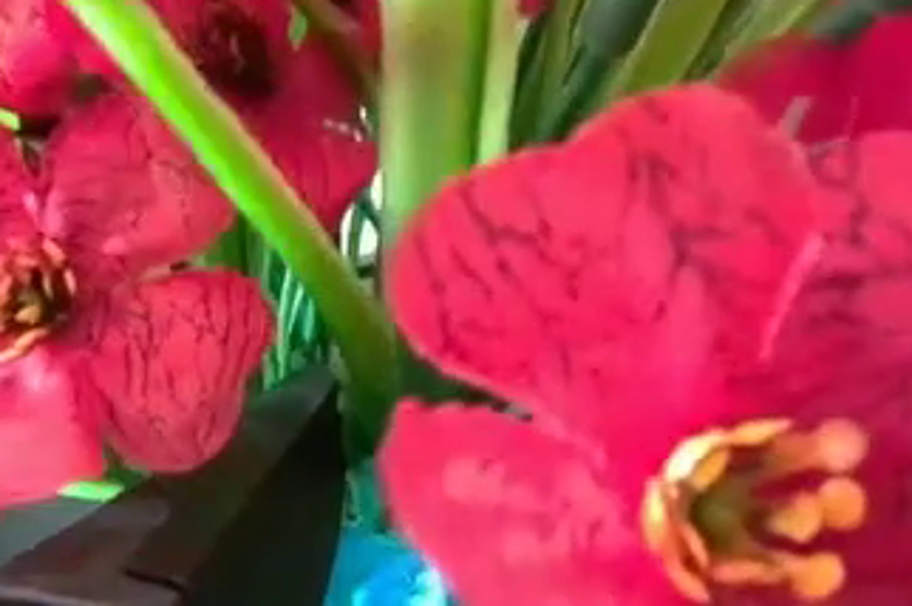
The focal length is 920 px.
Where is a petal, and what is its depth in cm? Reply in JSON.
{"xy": [179, 341], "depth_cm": 8.3}
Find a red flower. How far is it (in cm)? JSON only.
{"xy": [607, 513], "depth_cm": 6.0}
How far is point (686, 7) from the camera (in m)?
0.090
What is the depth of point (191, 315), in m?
0.084
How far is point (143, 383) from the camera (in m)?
0.082
